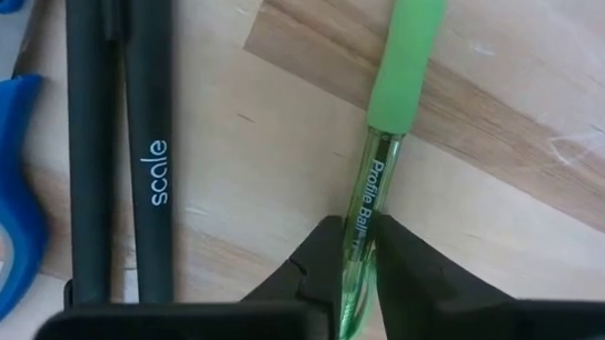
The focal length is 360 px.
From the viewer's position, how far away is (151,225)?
3.71 inches

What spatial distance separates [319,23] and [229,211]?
0.056 metres

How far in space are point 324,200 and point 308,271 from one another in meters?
0.036

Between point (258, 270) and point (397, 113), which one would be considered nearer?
point (397, 113)

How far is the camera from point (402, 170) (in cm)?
10.1

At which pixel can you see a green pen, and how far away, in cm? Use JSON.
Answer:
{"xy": [405, 65], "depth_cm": 8.2}

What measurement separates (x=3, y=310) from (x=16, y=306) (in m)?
0.010

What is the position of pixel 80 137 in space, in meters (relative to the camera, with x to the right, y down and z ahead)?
(-0.052, -0.008, 0.087)

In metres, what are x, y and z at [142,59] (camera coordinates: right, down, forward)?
(-0.035, -0.024, 0.081)

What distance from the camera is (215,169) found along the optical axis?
0.099 m

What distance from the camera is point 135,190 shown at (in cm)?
9.2

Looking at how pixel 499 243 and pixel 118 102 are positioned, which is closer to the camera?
pixel 118 102

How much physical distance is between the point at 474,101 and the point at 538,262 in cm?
6.3

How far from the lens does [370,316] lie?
0.117 m

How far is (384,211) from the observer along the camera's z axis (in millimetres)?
106

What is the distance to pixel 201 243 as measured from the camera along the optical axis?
10.8 centimetres

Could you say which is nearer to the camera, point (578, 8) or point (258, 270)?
point (578, 8)

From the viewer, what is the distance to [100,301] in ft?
0.342
